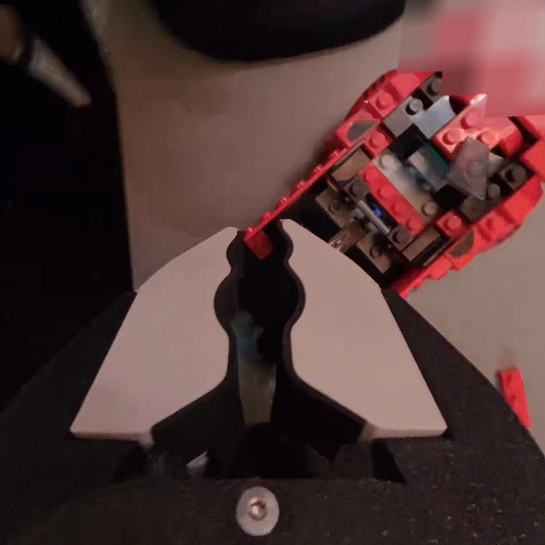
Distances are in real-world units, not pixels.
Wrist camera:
The direct distance between pixel x=475, y=248 and pixel x=311, y=208 works out to 5.7 cm.
The z-distance from the camera to the grey table at pixel x=205, y=150 is 15.1 cm.
Measured from the camera, the farther of pixel x=475, y=248 and pixel x=74, y=222 is pixel x=74, y=222.
In this image, the depth of pixel x=106, y=38 is roughly 15.0 cm.
From the look of it, pixel x=311, y=208 is 13.4 cm from the camera.
The z-distance from the camera to pixel x=87, y=108 is 15.2 cm.
For pixel x=386, y=129 versus pixel x=33, y=442, closer to the camera is pixel x=33, y=442.
